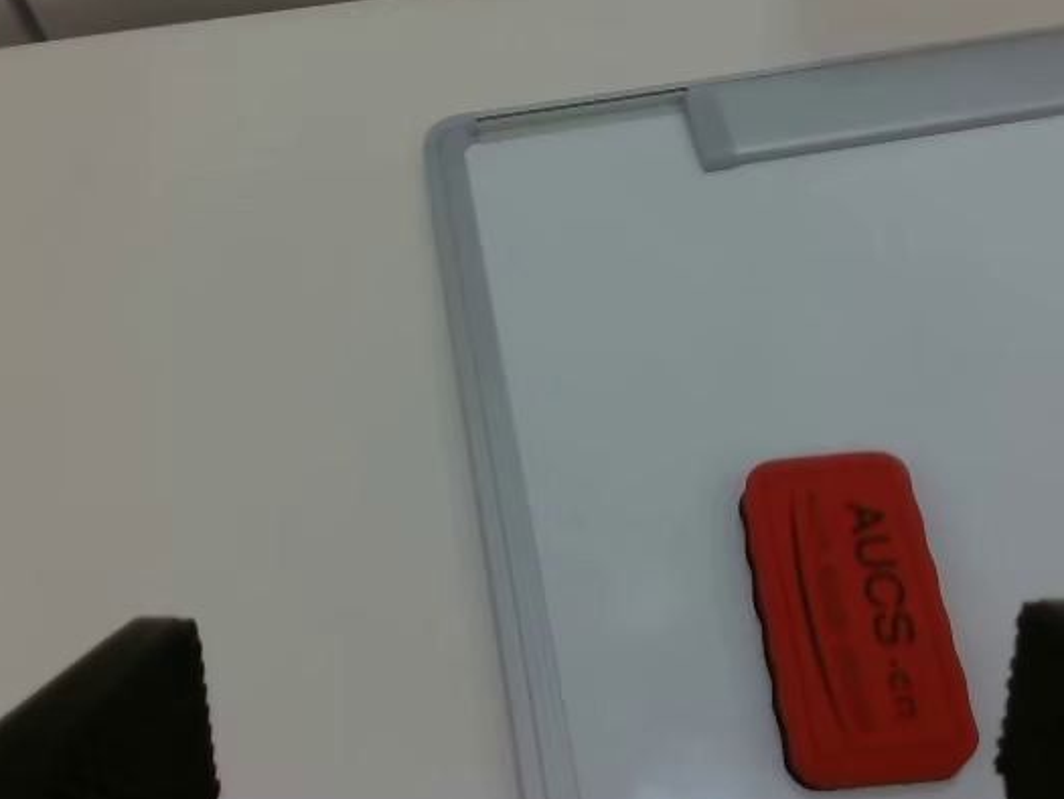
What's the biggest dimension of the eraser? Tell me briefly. Based on the photo, the length of the eraser is estimated at 10 cm.
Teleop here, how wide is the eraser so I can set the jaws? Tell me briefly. A grasp on the eraser requires a jaw opening of about 5 cm.
